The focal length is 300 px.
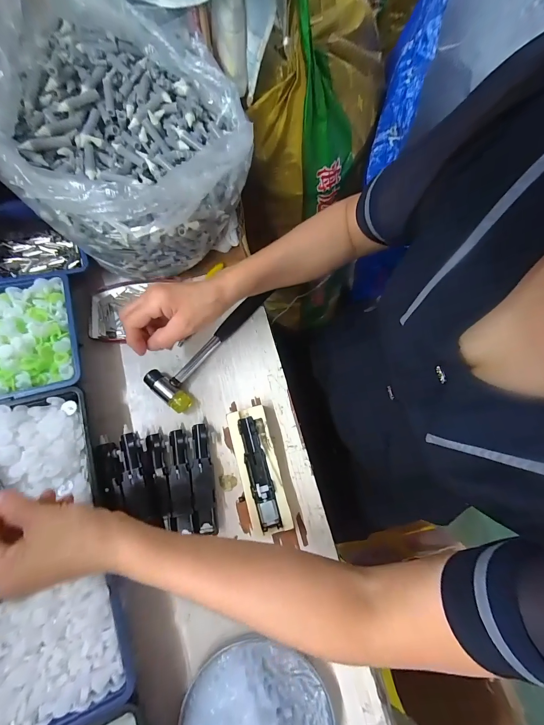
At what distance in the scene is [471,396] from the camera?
0.22m

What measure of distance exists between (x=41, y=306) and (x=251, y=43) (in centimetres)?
37.6

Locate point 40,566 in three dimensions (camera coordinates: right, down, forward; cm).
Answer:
(-15.7, 13.8, 20.4)

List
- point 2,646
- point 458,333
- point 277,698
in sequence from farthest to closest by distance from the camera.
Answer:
1. point 277,698
2. point 2,646
3. point 458,333

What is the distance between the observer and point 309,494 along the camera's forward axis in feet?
1.17

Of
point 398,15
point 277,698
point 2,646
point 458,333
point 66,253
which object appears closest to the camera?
point 458,333

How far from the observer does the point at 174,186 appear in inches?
11.35

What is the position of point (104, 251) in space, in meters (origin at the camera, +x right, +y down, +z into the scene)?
(-0.193, -0.129, 0.348)

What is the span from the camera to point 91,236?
1.074 ft

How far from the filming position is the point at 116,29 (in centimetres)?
31.0

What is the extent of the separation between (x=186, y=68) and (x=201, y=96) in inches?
1.10

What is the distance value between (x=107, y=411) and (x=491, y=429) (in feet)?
1.31

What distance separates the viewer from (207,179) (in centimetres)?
30.4

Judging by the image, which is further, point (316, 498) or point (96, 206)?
point (316, 498)

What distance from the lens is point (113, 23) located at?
0.30 metres

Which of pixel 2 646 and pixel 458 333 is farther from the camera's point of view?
pixel 2 646

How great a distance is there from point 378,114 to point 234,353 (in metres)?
0.43

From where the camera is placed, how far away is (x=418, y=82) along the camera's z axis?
0.42 meters

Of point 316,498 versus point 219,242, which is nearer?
point 316,498

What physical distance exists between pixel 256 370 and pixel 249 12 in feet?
1.21

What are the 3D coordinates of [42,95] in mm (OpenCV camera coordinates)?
(-249, -290, 327)

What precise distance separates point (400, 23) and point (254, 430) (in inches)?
63.30

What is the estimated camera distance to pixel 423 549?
23.52 inches
